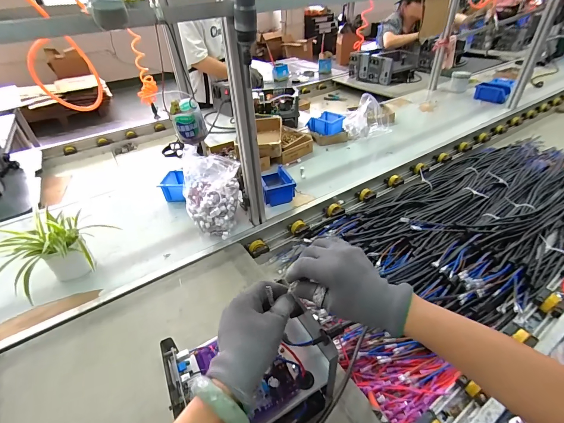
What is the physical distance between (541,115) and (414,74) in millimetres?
776

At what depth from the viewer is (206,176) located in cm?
81.9

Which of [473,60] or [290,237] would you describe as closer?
[290,237]

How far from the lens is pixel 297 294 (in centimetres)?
37.1

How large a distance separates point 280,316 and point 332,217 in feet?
2.083

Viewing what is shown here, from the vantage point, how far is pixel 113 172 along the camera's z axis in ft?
4.487

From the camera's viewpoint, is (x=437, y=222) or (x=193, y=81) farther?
(x=193, y=81)

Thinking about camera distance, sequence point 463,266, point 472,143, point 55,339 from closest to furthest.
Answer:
point 55,339, point 463,266, point 472,143

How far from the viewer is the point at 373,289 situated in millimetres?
333

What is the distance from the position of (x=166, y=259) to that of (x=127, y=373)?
28.7cm

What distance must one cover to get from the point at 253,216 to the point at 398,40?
198.1cm

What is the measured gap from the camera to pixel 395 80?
6.874ft

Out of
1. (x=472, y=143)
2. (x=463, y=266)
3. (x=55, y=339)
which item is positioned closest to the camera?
(x=55, y=339)

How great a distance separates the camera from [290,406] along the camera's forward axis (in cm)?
38.7

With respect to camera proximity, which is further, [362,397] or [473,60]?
[473,60]

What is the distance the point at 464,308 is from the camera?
2.165 feet

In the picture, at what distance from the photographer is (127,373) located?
57.5 cm

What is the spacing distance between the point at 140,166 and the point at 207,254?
84.3 centimetres

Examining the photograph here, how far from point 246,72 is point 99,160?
1.189 m

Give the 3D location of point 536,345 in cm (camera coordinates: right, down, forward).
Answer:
(52.2, 27.4, 59.5)

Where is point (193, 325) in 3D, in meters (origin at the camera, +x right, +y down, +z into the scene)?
(-0.193, 0.249, 0.636)

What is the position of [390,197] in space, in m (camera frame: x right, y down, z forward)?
(0.386, -0.050, 1.036)

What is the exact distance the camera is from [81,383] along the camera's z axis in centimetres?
56.0
